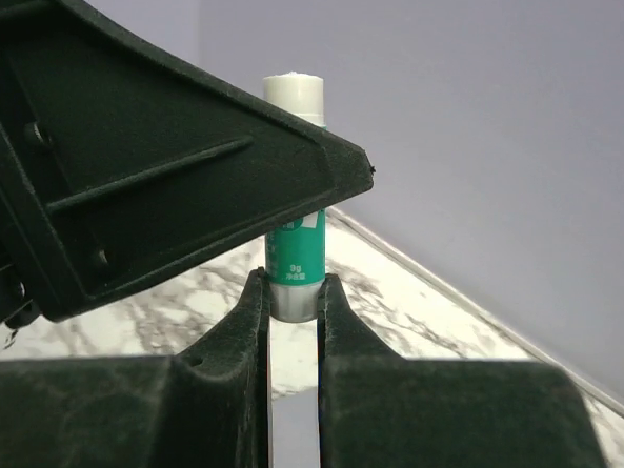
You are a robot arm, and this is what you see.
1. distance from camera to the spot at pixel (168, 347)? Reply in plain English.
About 494mm.
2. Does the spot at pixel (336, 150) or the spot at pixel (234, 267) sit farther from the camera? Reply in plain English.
I'd go with the spot at pixel (234, 267).
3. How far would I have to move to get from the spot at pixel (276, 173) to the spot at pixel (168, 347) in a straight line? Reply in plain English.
approx 442mm
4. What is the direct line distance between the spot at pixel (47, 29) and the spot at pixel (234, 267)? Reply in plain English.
~506mm
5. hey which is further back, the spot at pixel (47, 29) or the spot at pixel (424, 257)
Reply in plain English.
That's the spot at pixel (424, 257).
